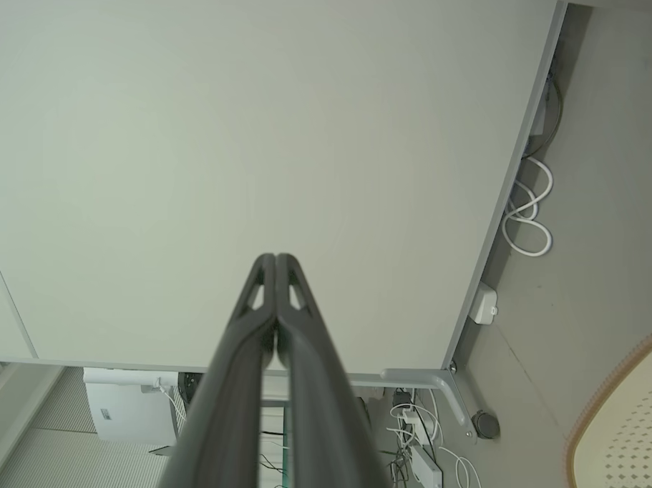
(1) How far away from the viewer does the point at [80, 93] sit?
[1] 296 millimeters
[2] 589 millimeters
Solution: 2
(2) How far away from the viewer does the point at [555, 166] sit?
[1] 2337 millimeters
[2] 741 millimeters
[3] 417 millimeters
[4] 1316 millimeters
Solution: 2
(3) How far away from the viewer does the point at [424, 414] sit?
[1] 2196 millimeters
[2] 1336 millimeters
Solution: 2
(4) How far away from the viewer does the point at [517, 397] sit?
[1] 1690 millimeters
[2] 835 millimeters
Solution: 2
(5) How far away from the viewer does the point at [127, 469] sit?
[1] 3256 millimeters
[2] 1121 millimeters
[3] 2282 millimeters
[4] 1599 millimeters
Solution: 3
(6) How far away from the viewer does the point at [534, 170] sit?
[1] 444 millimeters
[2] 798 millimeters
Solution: 2
